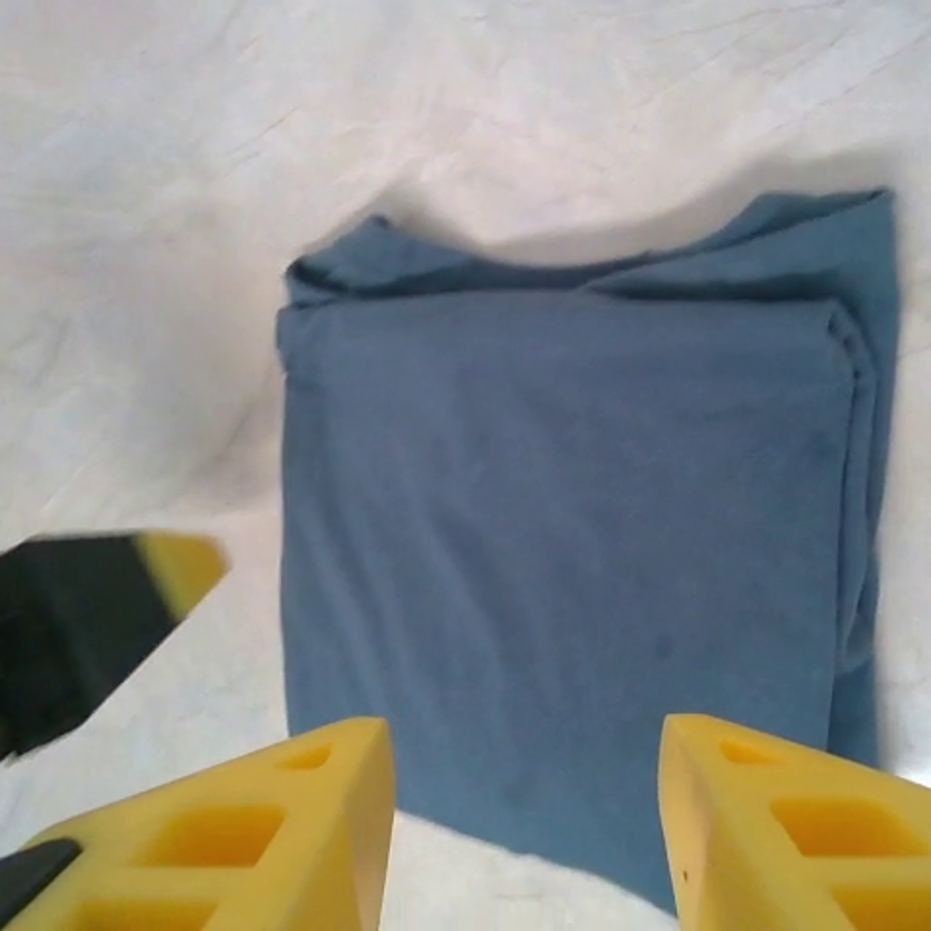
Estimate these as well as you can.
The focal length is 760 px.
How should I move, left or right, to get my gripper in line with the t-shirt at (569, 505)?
Right.
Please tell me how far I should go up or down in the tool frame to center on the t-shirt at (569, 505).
5.7 cm down.
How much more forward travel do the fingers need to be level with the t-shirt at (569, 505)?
16.6 cm.
